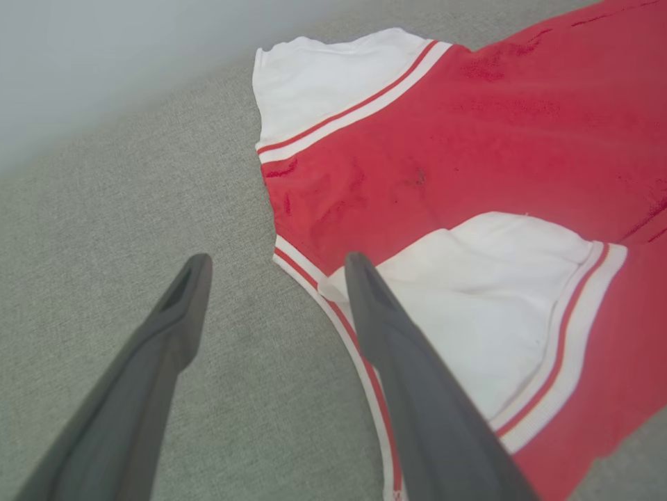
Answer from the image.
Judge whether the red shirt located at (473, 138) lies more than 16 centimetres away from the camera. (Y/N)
Y
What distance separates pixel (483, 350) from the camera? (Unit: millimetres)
188 millimetres
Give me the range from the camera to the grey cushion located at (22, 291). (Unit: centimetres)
22.2 centimetres
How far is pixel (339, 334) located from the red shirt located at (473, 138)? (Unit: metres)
0.165 metres
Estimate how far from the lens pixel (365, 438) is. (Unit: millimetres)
182 millimetres
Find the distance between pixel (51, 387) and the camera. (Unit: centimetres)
19.4 centimetres
